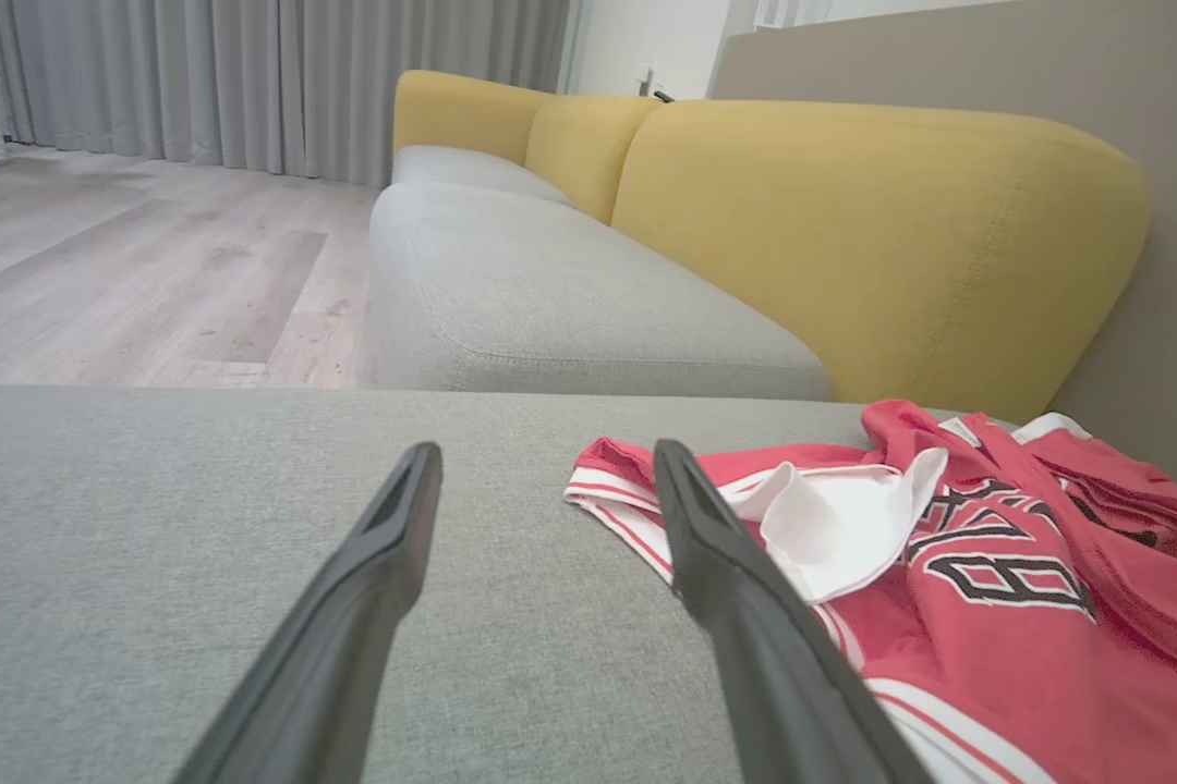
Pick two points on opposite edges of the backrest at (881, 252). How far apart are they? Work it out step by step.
Physical size ≈ 109.9 cm
Endpoints: (613, 221), (1125, 281)
Size in the image = √((1125 − 613)² + (281 − 221)²) = 516 px
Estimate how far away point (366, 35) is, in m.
2.877
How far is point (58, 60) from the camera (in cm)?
257.1
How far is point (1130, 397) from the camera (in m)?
0.676
